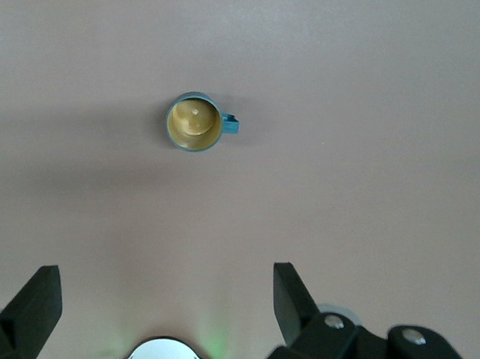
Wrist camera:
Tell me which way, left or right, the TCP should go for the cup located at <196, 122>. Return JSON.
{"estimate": "right"}
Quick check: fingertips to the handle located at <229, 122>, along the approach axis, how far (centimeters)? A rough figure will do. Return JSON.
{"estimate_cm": 41}
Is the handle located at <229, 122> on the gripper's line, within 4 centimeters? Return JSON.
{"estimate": false}
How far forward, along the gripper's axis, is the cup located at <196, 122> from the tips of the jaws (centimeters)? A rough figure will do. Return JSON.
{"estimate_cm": 44}
